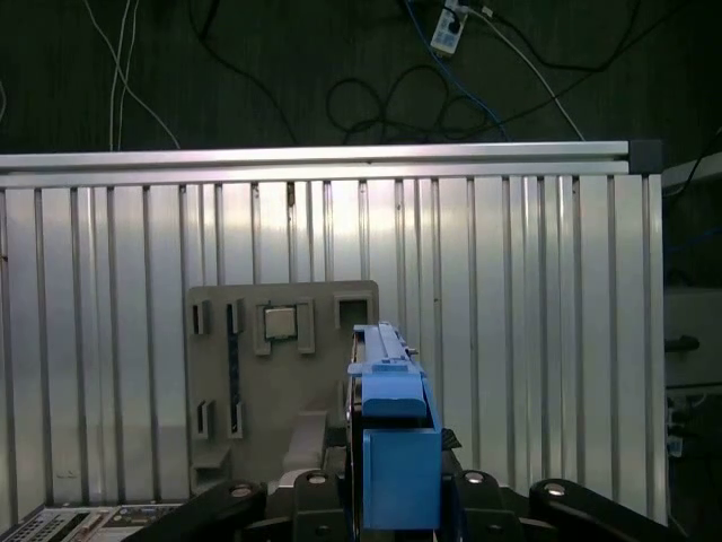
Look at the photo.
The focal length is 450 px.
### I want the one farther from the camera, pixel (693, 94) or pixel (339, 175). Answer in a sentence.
Pixel (693, 94) is further.

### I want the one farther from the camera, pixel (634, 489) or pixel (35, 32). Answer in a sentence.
Pixel (35, 32) is further.

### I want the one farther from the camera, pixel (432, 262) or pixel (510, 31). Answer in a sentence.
Pixel (510, 31) is further.

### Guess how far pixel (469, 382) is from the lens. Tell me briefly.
Maybe 0.500m.

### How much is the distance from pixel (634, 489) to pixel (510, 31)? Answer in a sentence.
My estimate is 1.292m.

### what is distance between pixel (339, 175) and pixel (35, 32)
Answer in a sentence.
It's about 1.385m.

